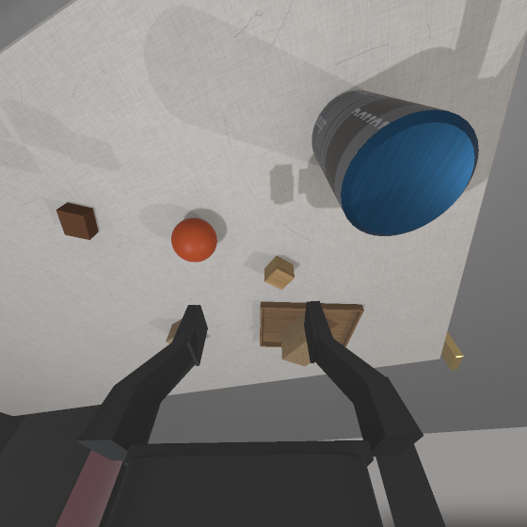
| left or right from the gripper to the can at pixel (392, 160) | right |
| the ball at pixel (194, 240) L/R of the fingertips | left |
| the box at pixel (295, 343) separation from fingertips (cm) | 24.6 |
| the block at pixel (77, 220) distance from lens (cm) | 25.5 |
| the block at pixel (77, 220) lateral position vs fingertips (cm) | left by 20.1 |
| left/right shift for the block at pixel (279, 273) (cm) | right by 2.5 |
